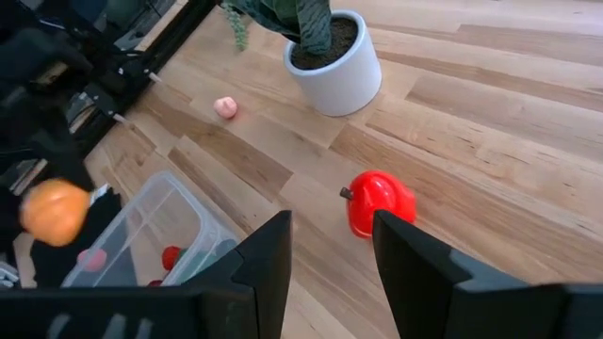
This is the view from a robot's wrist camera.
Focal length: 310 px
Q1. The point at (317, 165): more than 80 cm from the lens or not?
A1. Nope

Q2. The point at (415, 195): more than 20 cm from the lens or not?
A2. Yep

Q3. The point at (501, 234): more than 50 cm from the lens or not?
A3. Nope

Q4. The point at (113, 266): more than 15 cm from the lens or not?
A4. Yep

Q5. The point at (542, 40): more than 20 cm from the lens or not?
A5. Yep

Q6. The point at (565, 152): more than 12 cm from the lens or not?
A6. Yep

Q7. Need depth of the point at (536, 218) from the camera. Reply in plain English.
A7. The z-distance from the camera to the point at (536, 218) is 23.6 cm.

